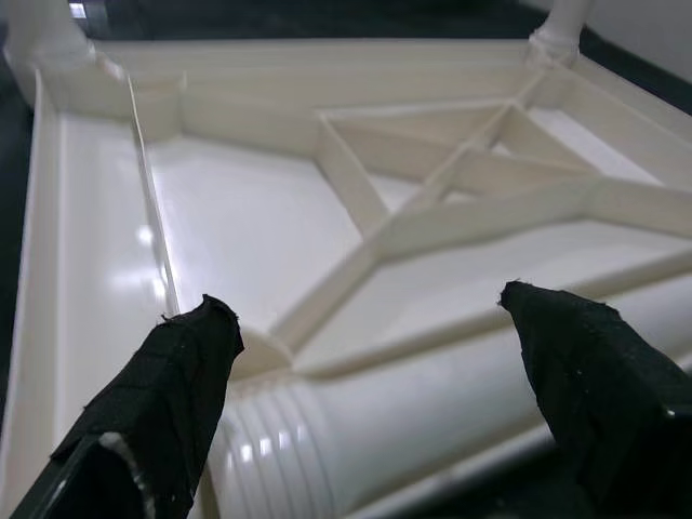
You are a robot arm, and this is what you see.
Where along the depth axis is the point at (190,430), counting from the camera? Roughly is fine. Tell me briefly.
Estimated at 3 inches.

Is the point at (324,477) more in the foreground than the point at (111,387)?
no

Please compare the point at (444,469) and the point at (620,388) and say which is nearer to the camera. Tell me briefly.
The point at (620,388) is nearer the lens.

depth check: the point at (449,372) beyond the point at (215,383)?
yes

